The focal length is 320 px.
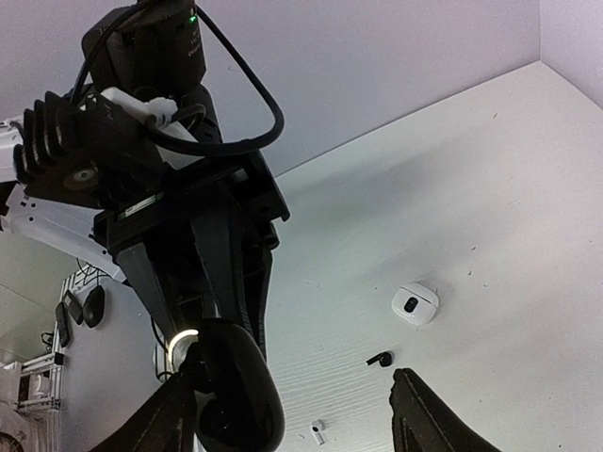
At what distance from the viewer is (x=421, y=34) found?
0.434 meters

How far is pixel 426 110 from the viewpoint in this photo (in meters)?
0.536

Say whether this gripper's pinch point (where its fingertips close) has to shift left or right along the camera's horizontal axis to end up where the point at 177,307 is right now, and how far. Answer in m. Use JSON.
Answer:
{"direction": "left", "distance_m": 0.054}

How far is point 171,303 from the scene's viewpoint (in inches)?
5.43

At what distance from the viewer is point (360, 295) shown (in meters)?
0.415

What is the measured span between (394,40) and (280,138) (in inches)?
10.10

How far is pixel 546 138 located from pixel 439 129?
7.41 inches

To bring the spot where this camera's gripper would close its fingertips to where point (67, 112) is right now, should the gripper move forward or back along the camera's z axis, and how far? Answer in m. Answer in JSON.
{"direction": "back", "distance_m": 0.021}

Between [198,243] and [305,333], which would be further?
[305,333]

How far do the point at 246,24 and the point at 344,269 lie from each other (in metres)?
0.374

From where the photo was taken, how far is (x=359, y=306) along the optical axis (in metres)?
0.407

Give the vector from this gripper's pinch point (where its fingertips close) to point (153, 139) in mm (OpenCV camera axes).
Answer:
(-51, -84, 14)

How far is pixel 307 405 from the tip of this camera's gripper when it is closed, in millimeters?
319

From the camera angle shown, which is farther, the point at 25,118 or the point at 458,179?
the point at 458,179

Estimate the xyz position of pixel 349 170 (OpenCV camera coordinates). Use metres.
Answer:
(0.092, -0.095, 0.541)

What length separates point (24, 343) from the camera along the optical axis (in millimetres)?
1572

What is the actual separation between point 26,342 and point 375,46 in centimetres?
251.7

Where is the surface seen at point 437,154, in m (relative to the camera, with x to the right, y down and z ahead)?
(0.228, -0.115, 0.476)

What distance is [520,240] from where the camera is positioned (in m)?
0.348

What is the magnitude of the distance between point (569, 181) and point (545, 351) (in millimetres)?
246

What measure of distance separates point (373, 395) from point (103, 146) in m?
0.369

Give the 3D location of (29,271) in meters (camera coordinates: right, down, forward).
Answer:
(-1.305, 0.222, 1.215)

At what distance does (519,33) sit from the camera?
0.436 metres

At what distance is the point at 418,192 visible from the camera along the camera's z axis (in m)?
0.457

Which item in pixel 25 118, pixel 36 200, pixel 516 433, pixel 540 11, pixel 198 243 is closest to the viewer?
pixel 25 118

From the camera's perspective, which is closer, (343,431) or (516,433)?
(516,433)

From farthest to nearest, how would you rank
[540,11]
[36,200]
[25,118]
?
[540,11] → [36,200] → [25,118]
